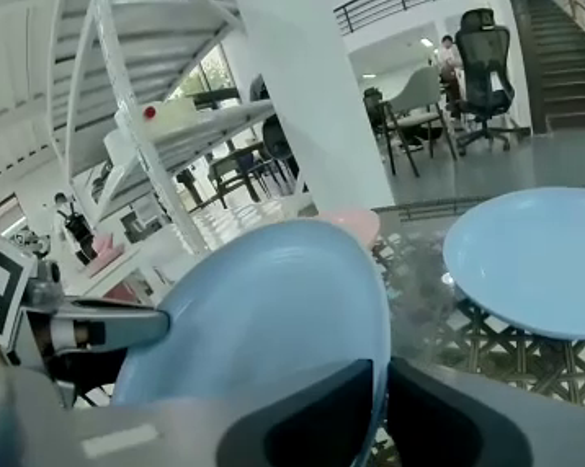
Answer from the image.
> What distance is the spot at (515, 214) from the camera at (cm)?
23.2cm.
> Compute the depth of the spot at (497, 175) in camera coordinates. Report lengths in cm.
114.8cm.
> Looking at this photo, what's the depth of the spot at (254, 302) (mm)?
177mm.
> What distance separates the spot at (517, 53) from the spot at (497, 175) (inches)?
53.8in.
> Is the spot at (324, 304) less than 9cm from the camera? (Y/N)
N.
